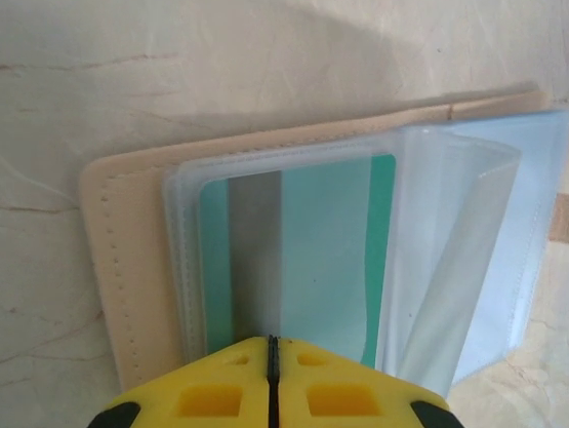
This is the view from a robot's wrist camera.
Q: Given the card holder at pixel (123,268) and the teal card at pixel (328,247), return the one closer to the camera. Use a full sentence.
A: When the card holder at pixel (123,268) and the teal card at pixel (328,247) are compared by distance to the camera, the closer is the card holder.
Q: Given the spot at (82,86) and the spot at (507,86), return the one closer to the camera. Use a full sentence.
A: When the spot at (82,86) and the spot at (507,86) are compared by distance to the camera, the closer is the spot at (82,86).
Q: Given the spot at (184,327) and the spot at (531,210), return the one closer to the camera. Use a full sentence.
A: When the spot at (184,327) and the spot at (531,210) are compared by distance to the camera, the closer is the spot at (184,327).
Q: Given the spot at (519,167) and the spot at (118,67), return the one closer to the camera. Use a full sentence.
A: When the spot at (519,167) and the spot at (118,67) are compared by distance to the camera, the closer is the spot at (118,67).
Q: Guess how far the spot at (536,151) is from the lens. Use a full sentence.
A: The camera sees the spot at (536,151) at a depth of 14.0 centimeters.
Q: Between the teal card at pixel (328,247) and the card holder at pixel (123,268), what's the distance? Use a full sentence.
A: The Euclidean distance from the teal card at pixel (328,247) to the card holder at pixel (123,268) measures 4.9 centimeters.
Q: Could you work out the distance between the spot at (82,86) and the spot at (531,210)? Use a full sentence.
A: The spot at (82,86) and the spot at (531,210) sit about 15.0 centimeters from each other.
